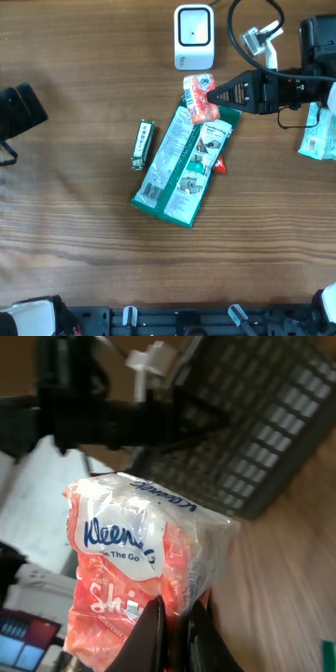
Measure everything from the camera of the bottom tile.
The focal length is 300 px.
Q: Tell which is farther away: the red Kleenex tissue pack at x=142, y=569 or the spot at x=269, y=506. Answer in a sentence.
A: Of the red Kleenex tissue pack at x=142, y=569 and the spot at x=269, y=506, the one farther from the camera is the spot at x=269, y=506.
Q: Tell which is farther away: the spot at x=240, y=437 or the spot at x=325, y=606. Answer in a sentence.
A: Of the spot at x=240, y=437 and the spot at x=325, y=606, the one farther from the camera is the spot at x=240, y=437.
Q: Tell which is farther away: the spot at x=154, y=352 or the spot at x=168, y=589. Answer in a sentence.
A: Of the spot at x=154, y=352 and the spot at x=168, y=589, the one farther from the camera is the spot at x=154, y=352.
